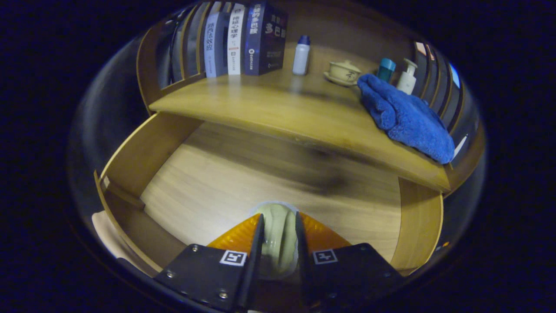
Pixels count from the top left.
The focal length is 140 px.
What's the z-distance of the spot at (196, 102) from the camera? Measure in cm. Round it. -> 16
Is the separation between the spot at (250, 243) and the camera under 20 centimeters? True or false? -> True.
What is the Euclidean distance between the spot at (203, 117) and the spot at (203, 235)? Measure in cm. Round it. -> 18
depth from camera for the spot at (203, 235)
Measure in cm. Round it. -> 15
